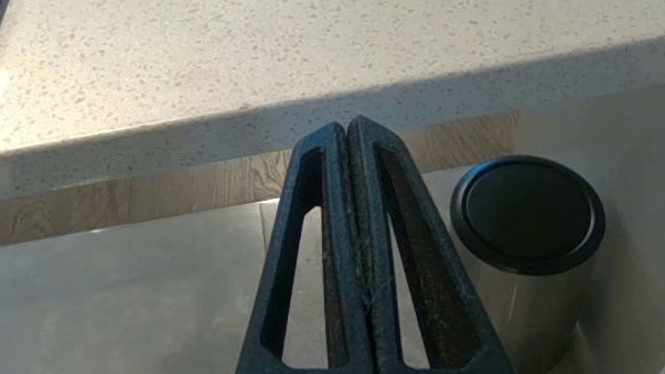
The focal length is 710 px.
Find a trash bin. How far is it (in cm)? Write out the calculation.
Pixel: (525, 206)
Endpoints: (497, 158), (575, 324)
Size in the image = √((575 − 497)² + (324 − 158)²) = 183 px
Real size ≈ 26.9 cm
Depth = focal length × real size ÷ size in the image = 710 × 26.9 ÷ 183 = 104.4 cm
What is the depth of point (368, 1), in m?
0.436
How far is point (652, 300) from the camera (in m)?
0.908
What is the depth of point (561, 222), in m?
0.945
